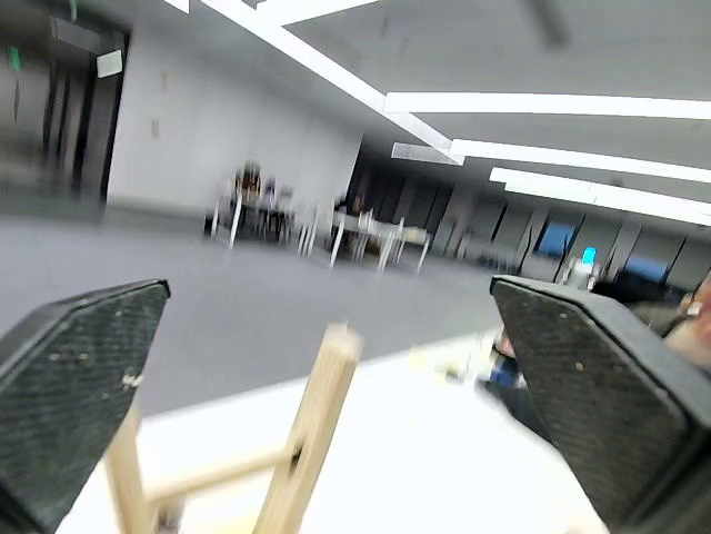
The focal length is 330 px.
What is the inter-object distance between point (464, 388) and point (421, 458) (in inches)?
12.38

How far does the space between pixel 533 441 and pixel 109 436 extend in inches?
30.67

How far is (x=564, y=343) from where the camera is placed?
0.220 feet

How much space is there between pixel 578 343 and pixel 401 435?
0.573 metres

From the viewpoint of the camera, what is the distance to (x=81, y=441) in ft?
0.208

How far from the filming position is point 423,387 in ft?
2.462

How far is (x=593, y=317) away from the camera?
0.061 m

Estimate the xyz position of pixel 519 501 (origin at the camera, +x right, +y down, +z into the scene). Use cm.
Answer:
(24.8, 32.8, 49.5)

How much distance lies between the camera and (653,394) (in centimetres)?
4.8

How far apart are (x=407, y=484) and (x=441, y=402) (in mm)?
264

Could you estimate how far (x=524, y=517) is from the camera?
0.464 metres

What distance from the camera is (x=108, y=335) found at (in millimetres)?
72

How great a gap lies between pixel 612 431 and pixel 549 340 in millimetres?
21

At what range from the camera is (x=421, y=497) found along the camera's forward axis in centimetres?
45.7

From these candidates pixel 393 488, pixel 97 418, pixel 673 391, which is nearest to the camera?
pixel 673 391

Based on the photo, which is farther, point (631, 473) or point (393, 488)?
point (393, 488)

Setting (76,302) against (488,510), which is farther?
(488,510)

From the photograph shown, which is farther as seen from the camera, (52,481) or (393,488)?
(393,488)

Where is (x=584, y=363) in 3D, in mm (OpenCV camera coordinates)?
(43, 16, 62)

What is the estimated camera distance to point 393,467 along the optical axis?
497 mm

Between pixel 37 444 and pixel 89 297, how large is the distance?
27 mm

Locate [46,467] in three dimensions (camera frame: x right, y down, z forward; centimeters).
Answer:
(-5.0, 3.1, 5.4)

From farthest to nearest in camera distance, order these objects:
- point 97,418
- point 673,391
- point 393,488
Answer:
point 393,488 → point 97,418 → point 673,391
